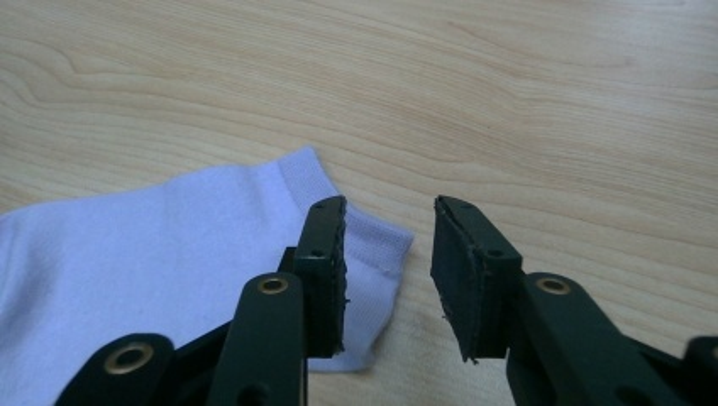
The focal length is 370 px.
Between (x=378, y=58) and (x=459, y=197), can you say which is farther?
(x=378, y=58)

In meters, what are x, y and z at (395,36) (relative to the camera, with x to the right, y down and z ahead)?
(0.021, -0.095, 0.209)

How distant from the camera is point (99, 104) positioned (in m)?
0.194

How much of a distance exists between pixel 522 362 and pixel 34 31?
0.317 meters

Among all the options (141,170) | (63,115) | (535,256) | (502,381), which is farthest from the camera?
(63,115)

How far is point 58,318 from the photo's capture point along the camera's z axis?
13.4 centimetres

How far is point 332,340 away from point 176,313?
8.5 centimetres

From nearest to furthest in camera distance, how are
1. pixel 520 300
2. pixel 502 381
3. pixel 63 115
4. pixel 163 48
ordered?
pixel 520 300, pixel 502 381, pixel 63 115, pixel 163 48

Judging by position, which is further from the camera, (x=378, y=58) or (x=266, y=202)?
(x=378, y=58)

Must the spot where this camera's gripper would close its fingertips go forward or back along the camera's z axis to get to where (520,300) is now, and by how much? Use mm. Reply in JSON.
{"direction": "back", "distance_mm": 44}

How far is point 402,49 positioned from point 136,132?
14.5 centimetres

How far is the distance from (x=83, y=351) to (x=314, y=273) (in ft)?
0.359

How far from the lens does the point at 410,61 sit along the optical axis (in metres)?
0.197

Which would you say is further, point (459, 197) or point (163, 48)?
point (163, 48)

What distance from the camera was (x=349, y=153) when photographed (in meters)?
0.168

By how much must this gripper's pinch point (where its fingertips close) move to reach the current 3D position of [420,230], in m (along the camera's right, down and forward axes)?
(0.016, 0.005, 0.034)

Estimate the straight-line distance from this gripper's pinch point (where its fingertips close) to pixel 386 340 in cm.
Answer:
4.3

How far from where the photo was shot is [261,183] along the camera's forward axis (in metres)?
0.162

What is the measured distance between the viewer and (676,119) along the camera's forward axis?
0.168m

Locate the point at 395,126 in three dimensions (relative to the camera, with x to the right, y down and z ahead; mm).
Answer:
(18, -36, 175)

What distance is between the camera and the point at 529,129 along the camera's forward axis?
170mm

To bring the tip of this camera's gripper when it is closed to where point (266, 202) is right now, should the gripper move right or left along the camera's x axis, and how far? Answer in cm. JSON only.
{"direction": "left", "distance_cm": 4.8}

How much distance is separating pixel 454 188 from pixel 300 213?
6.5 cm

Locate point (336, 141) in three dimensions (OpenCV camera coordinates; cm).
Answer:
(-1.0, -2.9, 17.2)

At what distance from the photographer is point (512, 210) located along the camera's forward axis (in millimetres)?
149

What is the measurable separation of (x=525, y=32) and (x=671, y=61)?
0.072 m

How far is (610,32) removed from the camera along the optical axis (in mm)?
200
